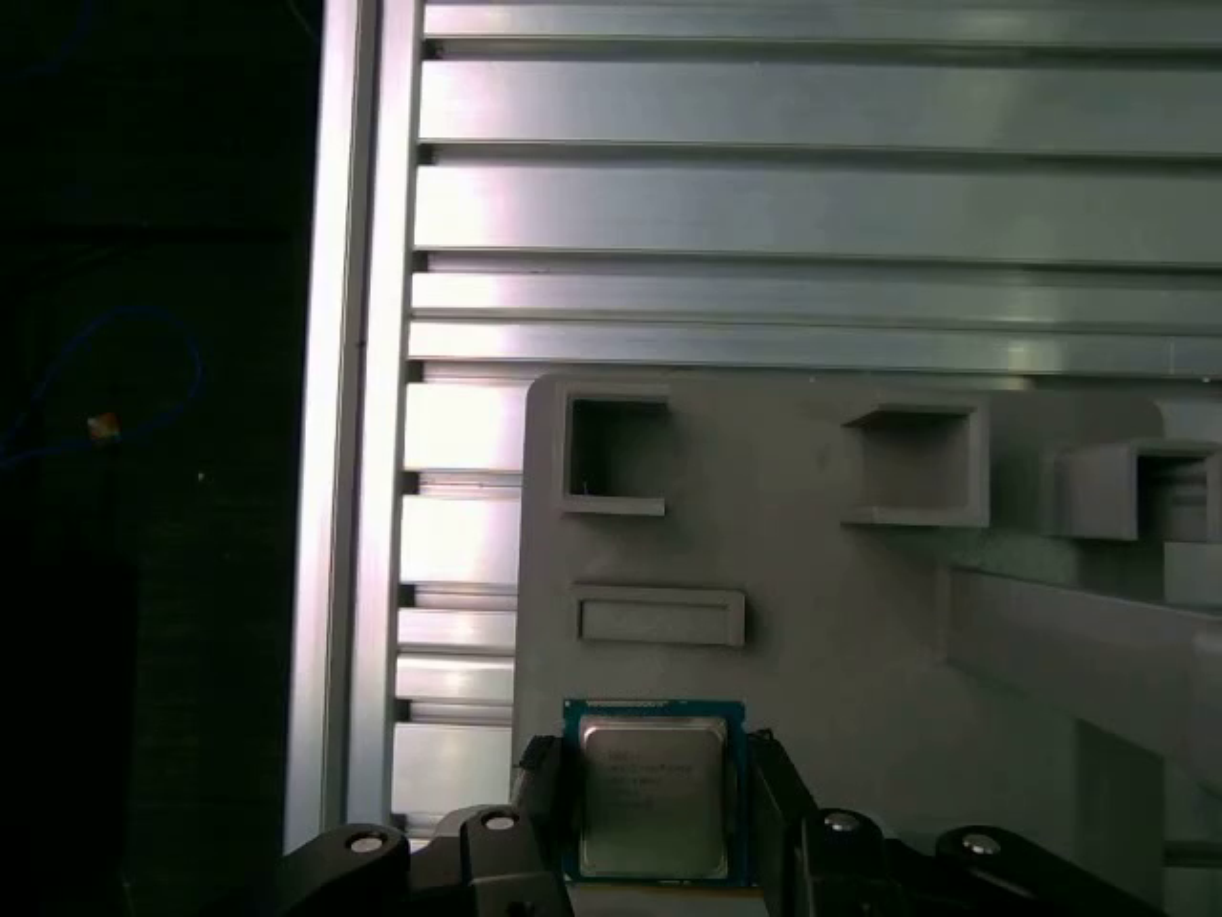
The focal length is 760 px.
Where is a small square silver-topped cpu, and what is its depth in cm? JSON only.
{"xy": [655, 768], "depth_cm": 14.7}
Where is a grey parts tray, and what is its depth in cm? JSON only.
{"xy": [791, 545], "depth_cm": 25.6}
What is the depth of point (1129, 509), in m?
0.21
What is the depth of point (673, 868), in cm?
14.5
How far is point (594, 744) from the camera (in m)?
0.15
